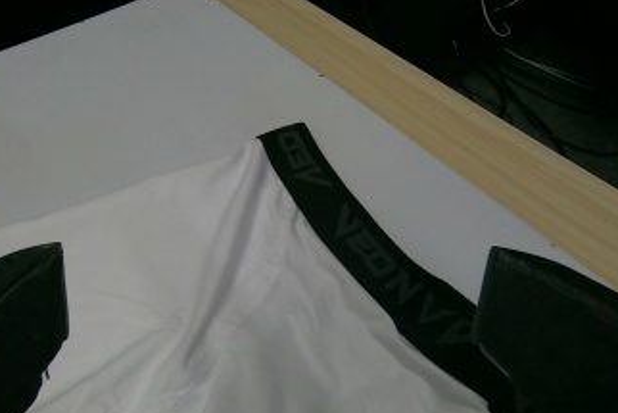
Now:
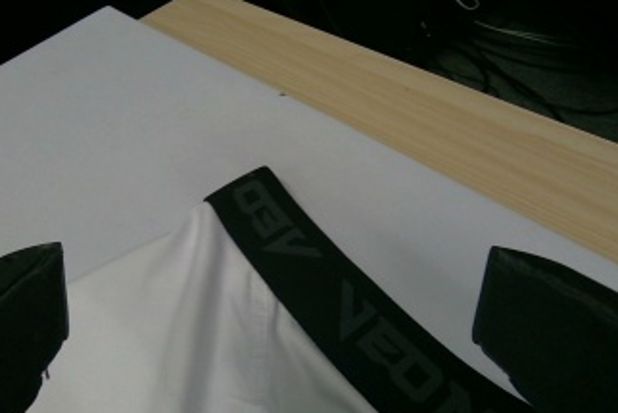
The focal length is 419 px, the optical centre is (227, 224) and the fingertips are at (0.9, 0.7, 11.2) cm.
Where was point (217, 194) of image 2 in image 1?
[266, 135]
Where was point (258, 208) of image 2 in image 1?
[293, 149]
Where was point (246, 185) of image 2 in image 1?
[287, 132]
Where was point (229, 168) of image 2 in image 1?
[271, 120]
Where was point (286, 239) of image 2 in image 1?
[310, 172]
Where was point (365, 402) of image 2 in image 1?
[345, 272]
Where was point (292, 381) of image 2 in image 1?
[301, 255]
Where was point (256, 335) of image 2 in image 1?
[281, 224]
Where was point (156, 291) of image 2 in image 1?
[215, 190]
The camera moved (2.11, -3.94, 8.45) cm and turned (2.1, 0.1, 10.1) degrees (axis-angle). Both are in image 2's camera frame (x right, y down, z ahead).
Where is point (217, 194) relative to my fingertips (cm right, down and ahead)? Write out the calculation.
Match in image 1: (266, 135)
Lens distortion: small
Without the rotation = (266, 135) rotated by (-2.1, -0.1, -10.1) degrees = (250, 146)
Parallax in y = 146 - 194 = -48 px
Pixels from centre = 146 - 224 = -78 px
Depth = (focal length * move down - pixels from centre * move ahead) / parallax = (419 * (-3.94) - (-78) * 8.45) / (-48) = (-1650.86 - (-659.1)) / (-48) = -991.76 / (-48) = 20.7 cm
Right of the camera = (x - centre x) * depth / focal length = (217 - 227) * 20.7 / 419 = -0.5 cm
Down from the camera = (y - centre y) * depth / focal length = (194 - 224) * 20.7 / 419 = -1.5 cm
From the fingertips = (right, down, depth) - fingertips = (-0.5, -1.5, 20.7) - (0.9, 0.7, 11.2) = (-1.4, -2.2, 9.5) cm
Would closing now pinch that exact spot? no
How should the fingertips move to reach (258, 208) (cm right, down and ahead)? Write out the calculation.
Match in image 1: (293, 149)
Lens distortion: small
Without the rotation = (293, 149) rotated by (-2.1, -0.1, -10.1) degrees = (279, 154)
Parallax in y = 154 - 208 = -54 px
Pixels from centre = 154 - 224 = -70 px
Depth = (focal length * move down - pixels from centre * move ahead) / parallax = (419 * (-3.94) - (-70) * 8.45) / (-54) = (-1650.86 - (-591.5)) / (-54) = -1059.36 / (-54) = 19.6 cm
Right of the camera = (x - centre x) * depth / focal length = (258 - 227) * 19.6 / 419 = 1.5 cm
Down from the camera = (y - centre y) * depth / focal length = (208 - 224) * 19.6 / 419 = -0.7 cm
From the fingertips = (right, down, depth) - fingertips = (1.5, -0.7, 19.6) - (0.9, 0.7, 11.2) = (0.6, -1.4, 8.4) cm
Would closing now pinch that exact spot? no
